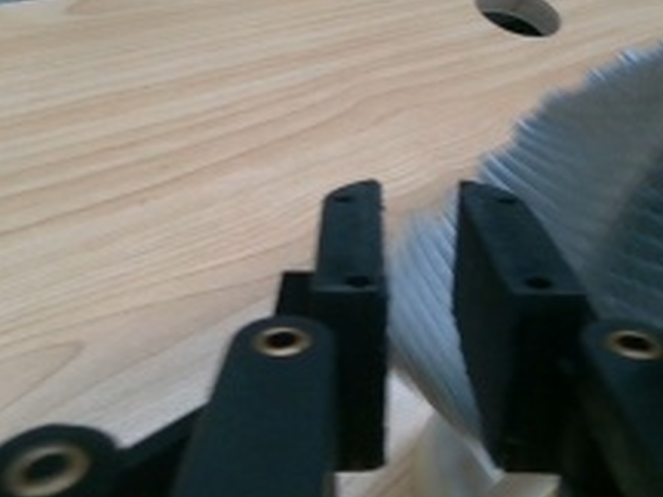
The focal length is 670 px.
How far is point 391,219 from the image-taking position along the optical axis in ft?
0.813

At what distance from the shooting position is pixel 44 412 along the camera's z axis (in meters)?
0.184

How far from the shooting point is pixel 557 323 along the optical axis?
76 mm

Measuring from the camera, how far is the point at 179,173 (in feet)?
0.799

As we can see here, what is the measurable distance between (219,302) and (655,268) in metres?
0.139

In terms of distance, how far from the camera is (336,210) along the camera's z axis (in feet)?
0.320

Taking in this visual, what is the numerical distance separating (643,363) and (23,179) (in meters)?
0.216

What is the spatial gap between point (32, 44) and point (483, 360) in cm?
25.5

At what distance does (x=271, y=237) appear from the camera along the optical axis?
233 millimetres

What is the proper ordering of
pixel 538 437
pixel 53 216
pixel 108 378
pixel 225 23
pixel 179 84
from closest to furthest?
1. pixel 538 437
2. pixel 108 378
3. pixel 53 216
4. pixel 179 84
5. pixel 225 23

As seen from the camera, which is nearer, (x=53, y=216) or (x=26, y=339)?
(x=26, y=339)

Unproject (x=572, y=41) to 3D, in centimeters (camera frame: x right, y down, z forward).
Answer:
(13.0, -11.2, 34.9)

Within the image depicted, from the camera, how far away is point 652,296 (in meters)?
0.105

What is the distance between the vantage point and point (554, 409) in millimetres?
79

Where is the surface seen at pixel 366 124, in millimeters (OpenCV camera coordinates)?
(15, -53, 278)

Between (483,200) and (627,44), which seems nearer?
(483,200)

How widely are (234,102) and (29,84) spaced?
79mm
